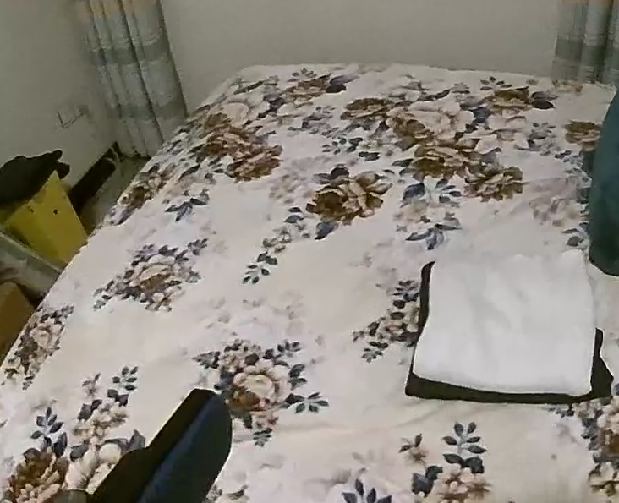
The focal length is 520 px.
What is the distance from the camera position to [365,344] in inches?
27.01

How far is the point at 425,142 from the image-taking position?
0.994 meters

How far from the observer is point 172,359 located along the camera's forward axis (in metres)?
0.719

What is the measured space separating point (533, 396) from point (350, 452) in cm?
23.6

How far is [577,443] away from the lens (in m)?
0.525

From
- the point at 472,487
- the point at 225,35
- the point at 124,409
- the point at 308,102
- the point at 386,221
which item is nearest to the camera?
the point at 472,487

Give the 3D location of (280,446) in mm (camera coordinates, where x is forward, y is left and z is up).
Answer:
(597, 44, -233)

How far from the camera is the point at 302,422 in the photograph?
61.6 centimetres

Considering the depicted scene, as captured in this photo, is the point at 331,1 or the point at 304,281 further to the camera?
the point at 331,1

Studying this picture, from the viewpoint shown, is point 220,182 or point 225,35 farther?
point 225,35

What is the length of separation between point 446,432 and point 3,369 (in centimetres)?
74.1

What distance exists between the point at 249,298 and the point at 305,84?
68.6 centimetres

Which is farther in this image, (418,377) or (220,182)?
(220,182)

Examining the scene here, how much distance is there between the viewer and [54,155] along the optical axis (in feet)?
4.564

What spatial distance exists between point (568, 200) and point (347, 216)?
0.383 metres

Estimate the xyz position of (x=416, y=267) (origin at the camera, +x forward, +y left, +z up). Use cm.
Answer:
(76.9, -16.1, -2.4)

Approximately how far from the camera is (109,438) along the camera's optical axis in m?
0.639

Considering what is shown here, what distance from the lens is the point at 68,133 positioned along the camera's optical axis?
166.3cm

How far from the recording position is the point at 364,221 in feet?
2.821

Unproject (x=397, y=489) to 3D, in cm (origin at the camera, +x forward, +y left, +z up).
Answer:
(53.5, -8.7, -26.9)

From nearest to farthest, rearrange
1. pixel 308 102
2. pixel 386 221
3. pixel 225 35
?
pixel 386 221 < pixel 308 102 < pixel 225 35

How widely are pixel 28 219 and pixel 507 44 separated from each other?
1439 mm

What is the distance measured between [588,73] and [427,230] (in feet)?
2.487
